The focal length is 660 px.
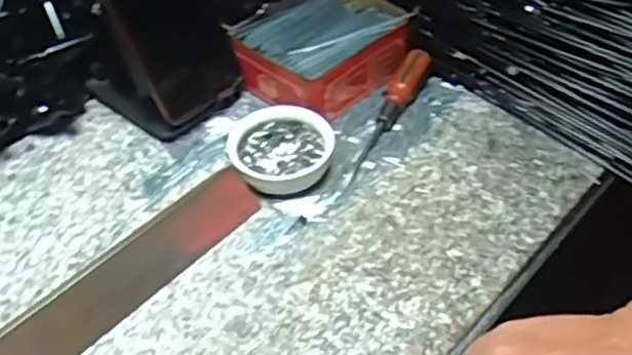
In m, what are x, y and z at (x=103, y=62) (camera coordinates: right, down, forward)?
(-0.176, -0.096, 0.550)

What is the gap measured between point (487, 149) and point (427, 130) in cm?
4.8

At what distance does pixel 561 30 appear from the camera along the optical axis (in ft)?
1.779

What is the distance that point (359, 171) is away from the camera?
18.86 inches

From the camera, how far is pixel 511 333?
0.258 metres

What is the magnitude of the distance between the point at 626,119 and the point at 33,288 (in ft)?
1.417

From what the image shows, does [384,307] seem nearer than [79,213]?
Yes

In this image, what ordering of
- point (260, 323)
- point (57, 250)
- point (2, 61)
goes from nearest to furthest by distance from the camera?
point (260, 323) → point (57, 250) → point (2, 61)

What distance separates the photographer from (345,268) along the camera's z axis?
1.380 feet

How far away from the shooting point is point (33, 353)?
0.370 m

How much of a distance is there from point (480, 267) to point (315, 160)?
5.27 inches

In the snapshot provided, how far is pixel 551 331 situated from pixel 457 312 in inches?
5.64

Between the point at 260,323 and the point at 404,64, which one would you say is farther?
the point at 404,64

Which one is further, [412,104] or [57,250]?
[412,104]

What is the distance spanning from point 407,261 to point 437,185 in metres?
0.073

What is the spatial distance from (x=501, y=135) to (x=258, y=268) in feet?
0.704

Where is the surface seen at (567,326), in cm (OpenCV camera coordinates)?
(9.7, 5.8, 25.6)

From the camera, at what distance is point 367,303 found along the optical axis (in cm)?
40.2

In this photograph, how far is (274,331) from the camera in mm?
390

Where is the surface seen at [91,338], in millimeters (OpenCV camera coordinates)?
(-131, 94, 389)

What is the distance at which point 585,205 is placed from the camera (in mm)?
461

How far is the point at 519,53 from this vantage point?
536 mm

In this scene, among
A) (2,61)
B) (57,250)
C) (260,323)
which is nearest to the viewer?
(260,323)
